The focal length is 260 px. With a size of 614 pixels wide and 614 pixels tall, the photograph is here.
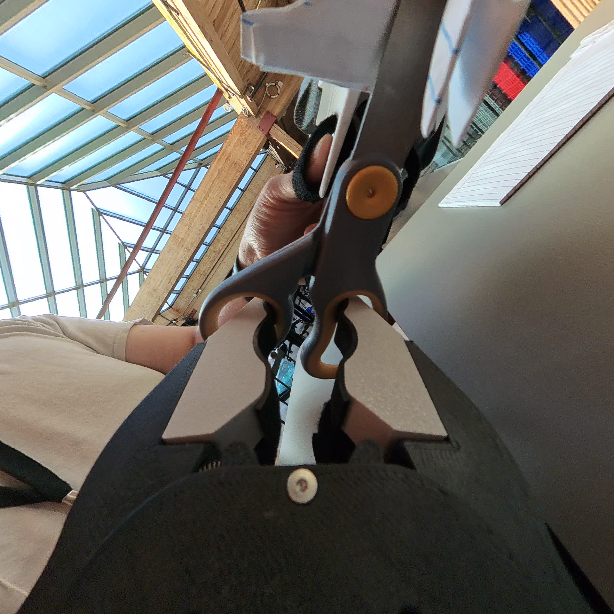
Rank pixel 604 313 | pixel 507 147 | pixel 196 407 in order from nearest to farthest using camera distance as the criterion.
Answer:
pixel 196 407, pixel 604 313, pixel 507 147

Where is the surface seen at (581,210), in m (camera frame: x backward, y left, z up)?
(-0.143, -0.152, 0.054)

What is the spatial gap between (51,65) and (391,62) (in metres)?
5.479

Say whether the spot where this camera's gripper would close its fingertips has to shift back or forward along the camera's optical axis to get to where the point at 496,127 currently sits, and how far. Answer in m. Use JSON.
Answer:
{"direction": "forward", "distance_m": 0.190}

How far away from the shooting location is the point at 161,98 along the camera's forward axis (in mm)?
4726

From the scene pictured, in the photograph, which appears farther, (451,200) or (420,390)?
(451,200)

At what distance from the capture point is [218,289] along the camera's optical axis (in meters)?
0.108

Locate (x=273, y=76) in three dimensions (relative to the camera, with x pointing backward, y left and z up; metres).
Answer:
(-4.403, 0.577, 3.938)

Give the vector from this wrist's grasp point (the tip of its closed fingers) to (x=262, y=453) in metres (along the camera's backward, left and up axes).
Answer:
(-0.098, 0.042, -0.156)

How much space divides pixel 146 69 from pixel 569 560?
5.983 metres

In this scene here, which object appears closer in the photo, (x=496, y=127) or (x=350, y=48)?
(x=350, y=48)

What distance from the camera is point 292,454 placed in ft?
0.798

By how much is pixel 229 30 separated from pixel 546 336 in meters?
4.765

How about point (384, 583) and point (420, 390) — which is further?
point (420, 390)

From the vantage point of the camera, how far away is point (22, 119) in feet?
12.354

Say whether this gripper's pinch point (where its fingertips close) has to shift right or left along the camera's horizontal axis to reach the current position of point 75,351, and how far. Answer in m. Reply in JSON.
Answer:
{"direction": "left", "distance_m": 0.307}

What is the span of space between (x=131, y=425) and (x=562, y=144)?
0.313m

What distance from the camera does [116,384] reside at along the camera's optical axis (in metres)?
0.320

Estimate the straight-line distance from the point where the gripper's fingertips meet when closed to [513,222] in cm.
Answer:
16.3

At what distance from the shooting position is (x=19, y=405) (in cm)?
26.5

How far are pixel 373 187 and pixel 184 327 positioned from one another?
399 mm

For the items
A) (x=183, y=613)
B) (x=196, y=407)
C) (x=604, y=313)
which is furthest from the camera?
(x=604, y=313)

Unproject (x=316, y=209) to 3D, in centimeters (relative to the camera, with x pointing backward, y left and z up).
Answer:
(-18.0, -0.6, 6.8)

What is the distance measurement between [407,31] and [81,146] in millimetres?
7096

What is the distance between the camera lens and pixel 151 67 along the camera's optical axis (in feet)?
13.064

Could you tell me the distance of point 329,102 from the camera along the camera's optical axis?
0.428ft

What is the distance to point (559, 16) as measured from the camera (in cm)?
194.5
